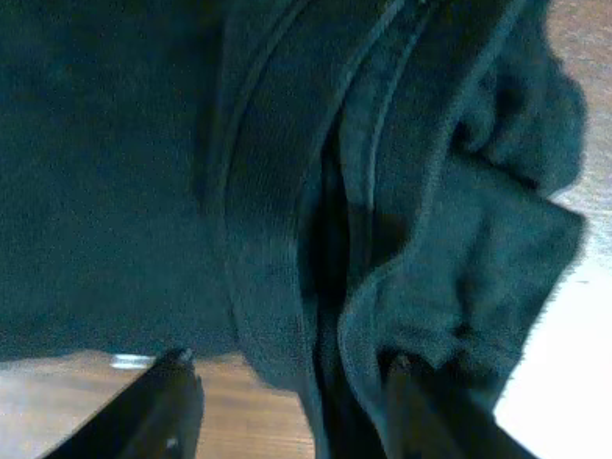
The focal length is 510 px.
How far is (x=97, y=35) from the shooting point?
161 millimetres

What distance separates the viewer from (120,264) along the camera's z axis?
18.1 centimetres

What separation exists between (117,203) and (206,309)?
50mm

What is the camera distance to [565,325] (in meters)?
0.201

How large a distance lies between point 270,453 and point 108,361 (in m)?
0.082

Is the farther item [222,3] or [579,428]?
[579,428]

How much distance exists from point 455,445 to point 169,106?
140 mm

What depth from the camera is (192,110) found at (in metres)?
0.166

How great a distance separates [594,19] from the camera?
163 millimetres

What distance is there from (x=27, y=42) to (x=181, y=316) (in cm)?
10.6

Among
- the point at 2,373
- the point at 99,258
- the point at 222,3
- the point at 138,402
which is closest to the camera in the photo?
the point at 138,402

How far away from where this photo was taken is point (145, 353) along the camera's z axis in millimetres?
197

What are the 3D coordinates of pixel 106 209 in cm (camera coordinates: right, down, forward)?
(-7.0, -0.7, 17.5)

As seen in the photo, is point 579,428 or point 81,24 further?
point 579,428

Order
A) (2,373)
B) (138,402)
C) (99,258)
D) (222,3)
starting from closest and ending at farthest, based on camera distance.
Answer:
(138,402)
(222,3)
(99,258)
(2,373)

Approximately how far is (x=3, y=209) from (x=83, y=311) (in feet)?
0.152

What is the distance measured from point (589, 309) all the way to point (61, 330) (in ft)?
0.677

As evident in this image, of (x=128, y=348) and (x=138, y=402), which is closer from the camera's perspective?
(x=138, y=402)

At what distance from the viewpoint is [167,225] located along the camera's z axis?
0.579ft

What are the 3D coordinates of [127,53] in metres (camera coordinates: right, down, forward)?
(-0.058, -0.056, 0.162)

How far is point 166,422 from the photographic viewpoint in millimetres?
74

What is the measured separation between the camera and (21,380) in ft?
0.685

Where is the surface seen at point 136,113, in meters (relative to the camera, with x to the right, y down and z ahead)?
(-0.056, -0.039, 0.167)
